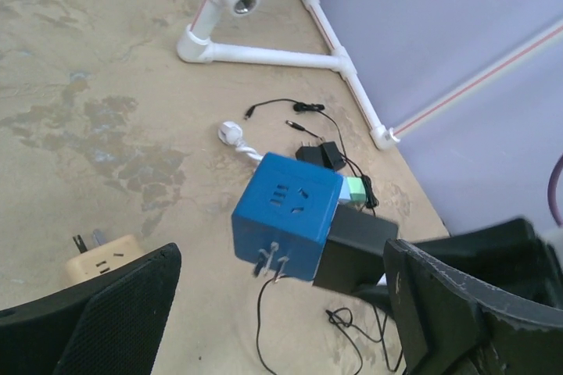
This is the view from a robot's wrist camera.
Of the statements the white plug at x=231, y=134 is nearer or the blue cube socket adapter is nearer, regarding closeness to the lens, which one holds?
the blue cube socket adapter is nearer

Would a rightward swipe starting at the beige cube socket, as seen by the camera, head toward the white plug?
yes

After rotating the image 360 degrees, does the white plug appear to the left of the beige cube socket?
no

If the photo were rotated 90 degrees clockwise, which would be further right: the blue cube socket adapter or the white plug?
the white plug

